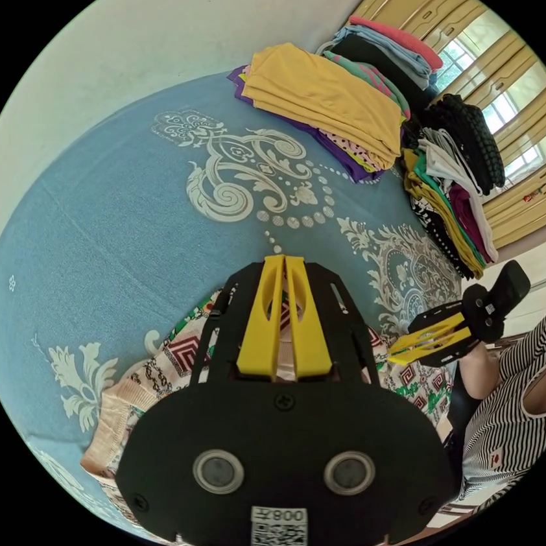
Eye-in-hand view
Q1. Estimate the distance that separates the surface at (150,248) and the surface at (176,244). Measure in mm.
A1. approx. 39 millimeters

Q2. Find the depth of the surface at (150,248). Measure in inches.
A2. approx. 9.1 inches

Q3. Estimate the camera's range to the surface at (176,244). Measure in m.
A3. approx. 0.246 meters

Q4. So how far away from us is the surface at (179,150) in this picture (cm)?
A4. approx. 28.0 centimeters

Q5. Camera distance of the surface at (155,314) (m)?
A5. approx. 0.215 meters

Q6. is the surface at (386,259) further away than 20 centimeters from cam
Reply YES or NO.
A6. YES

